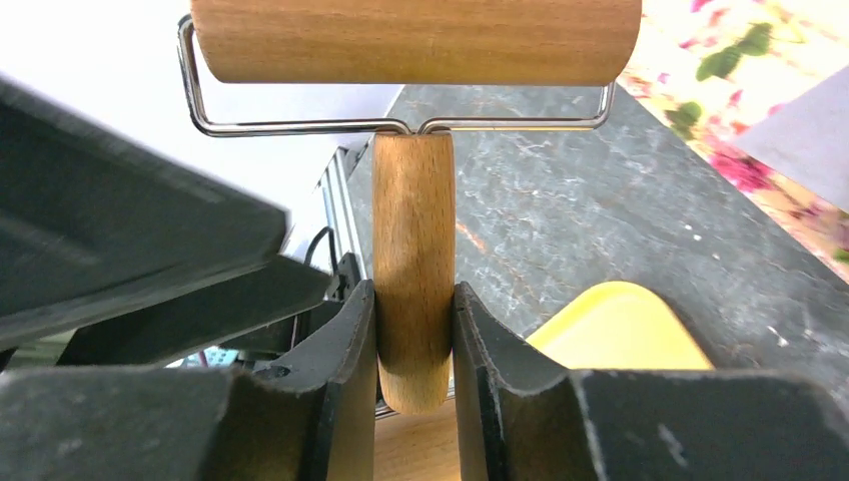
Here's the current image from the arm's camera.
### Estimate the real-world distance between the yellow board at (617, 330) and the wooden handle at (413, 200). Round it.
18 centimeters

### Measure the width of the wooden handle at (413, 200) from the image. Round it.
2 centimeters

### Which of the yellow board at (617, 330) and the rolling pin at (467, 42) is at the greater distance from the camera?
the yellow board

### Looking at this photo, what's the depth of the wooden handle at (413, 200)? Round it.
12 centimeters

